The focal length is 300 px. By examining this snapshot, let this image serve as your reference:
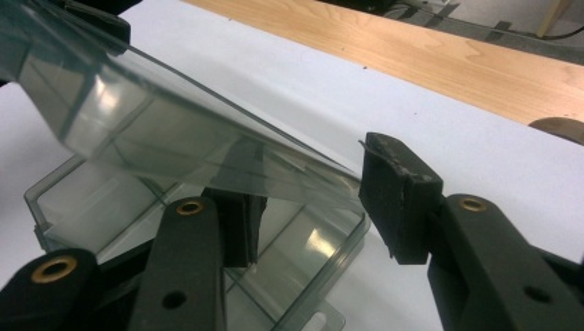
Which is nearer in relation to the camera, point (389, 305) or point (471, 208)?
point (471, 208)

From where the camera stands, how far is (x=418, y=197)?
0.246 ft

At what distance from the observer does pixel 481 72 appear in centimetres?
26.2

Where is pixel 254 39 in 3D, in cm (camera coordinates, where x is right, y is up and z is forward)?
(-4.2, 14.1, 33.5)

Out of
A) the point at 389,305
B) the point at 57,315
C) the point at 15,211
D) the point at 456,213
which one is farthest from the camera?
the point at 15,211

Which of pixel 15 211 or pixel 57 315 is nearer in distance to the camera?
pixel 57 315

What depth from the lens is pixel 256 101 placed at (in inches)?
10.74

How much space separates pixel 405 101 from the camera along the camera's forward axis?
23.3 cm

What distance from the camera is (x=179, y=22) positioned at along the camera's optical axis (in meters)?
0.41

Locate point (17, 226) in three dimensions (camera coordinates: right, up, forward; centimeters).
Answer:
(-22.9, -5.2, 24.9)

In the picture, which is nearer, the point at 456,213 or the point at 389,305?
the point at 456,213

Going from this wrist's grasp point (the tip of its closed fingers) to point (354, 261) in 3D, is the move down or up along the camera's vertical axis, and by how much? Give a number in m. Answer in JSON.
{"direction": "down", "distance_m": 0.050}

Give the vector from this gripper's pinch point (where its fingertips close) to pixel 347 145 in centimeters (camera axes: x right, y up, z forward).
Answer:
(3.3, 2.1, 10.9)

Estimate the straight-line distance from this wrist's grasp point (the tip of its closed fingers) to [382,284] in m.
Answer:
0.09

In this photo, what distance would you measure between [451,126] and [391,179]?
158 mm

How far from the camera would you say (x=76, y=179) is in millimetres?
226

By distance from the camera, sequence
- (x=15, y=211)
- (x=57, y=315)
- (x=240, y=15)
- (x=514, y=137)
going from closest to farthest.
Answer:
(x=57, y=315)
(x=514, y=137)
(x=15, y=211)
(x=240, y=15)

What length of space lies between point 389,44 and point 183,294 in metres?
0.32

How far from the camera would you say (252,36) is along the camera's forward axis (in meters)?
0.34

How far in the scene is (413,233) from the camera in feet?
0.25

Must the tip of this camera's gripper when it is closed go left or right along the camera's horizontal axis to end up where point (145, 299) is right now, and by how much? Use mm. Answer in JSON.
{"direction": "left", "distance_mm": 33}

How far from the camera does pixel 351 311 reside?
0.16 metres

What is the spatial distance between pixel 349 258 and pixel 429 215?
0.344ft

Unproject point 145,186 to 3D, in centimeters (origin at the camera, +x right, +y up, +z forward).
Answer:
(-10.6, -1.6, 21.6)

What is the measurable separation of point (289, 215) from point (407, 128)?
106mm

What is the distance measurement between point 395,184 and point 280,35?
1.095ft

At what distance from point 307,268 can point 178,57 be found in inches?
11.57
